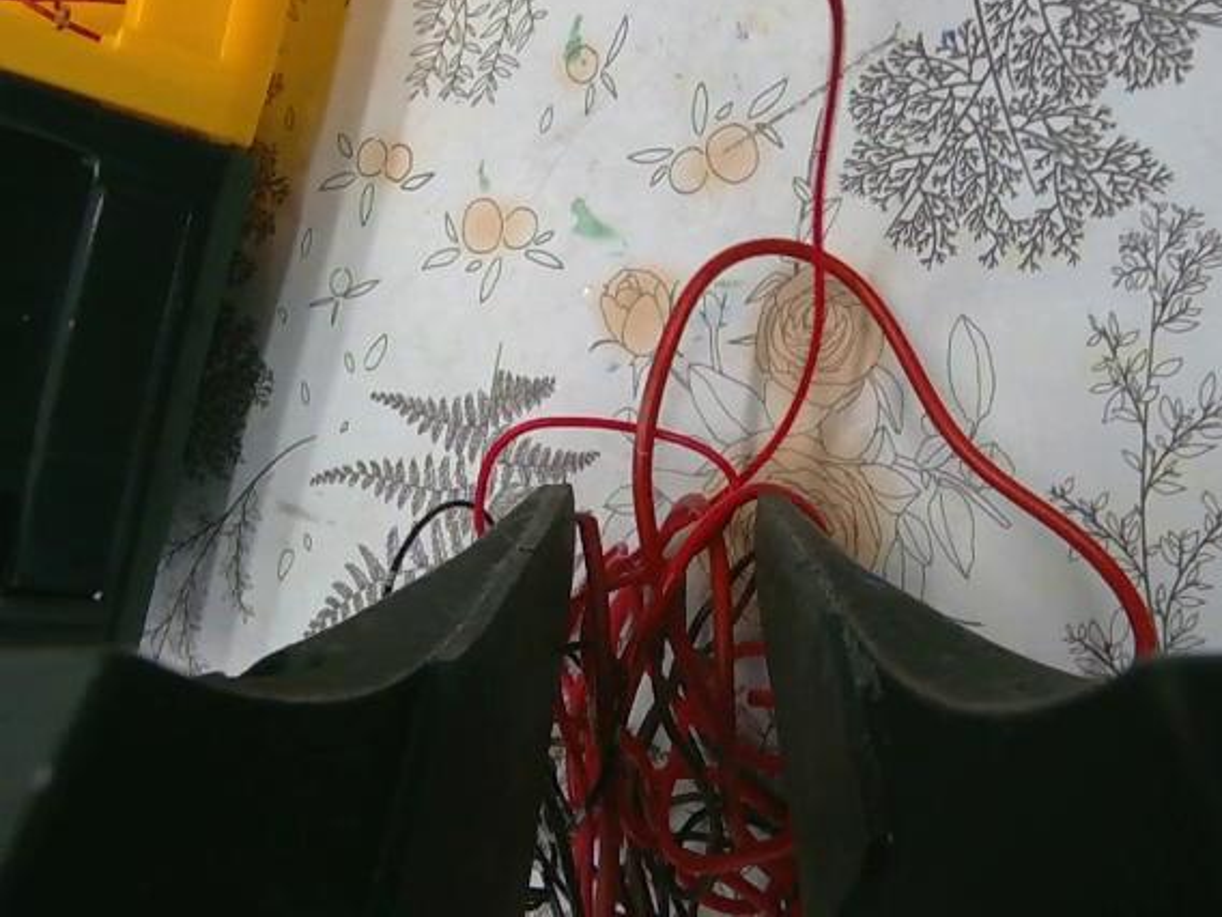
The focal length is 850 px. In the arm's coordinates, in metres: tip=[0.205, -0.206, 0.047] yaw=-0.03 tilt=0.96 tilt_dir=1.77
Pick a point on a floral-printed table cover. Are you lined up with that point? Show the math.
Floral-printed table cover: at (1102, 184)
Spot straight below the gripper: (701, 501)
Offset right in the image ≈ 0.076 m
Offset up in the image ≈ 0.060 m
Image right, in the arm's axes = (cos(yaw), sin(yaw)) = (cos(-0.03), sin(-0.03)) = (1.000, -0.030)
Image up, in the arm's axes = (-sin(yaw), cos(yaw)) = (0.030, 1.000)
Move = offset right × image right + offset up × image up = 0.076 × (1.000, -0.030) + 0.060 × (0.030, 1.000) = (0.078, 0.058) m
Goal = tip + move = (0.205, -0.206) + (0.078, 0.058) = (0.283, -0.148) m
Length of the move = √(0.078² + 0.058²) = 0.097 m
Lined up (within 0.02 m)? 0.097 ≥ 0.02, so no
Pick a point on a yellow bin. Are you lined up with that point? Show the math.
Yellow bin: at (183, 57)
Spot straight below the gripper: (701, 501)
Offset right in the image ≈ -0.100 m
Offset up in the image ≈ 0.091 m
Image right, in the arm's axes = (cos(yaw), sin(yaw)) = (cos(-0.03), sin(-0.03)) = (1.000, -0.030)
Image up, in the arm's axes = (-sin(yaw), cos(yaw)) = (0.030, 1.000)
Move = offset right × image right + offset up × image up = -0.100 × (1.000, -0.030) + 0.091 × (0.030, 1.000) = (-0.097, 0.094) m
Goal = tip + move = (0.205, -0.206) + (-0.097, 0.094) = (0.108, -0.112) m
Length of the move = √((-0.097)² + 0.094²) = 0.135 m
Lined up (within 0.02 m)? 0.135 ≥ 0.02, so no
